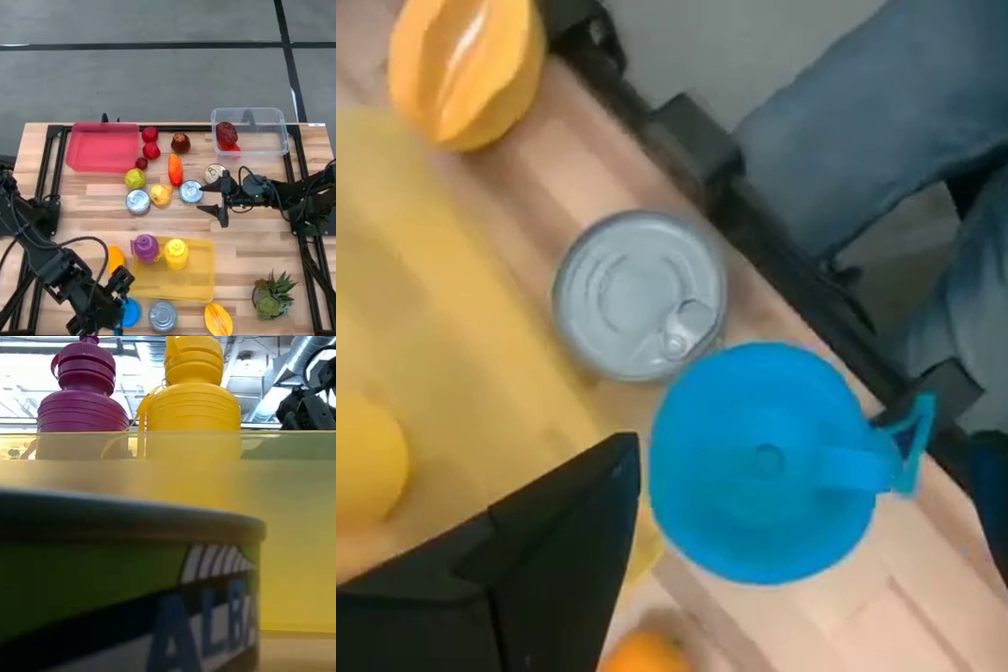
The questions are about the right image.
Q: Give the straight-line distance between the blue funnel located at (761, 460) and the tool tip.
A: roughly 19 mm
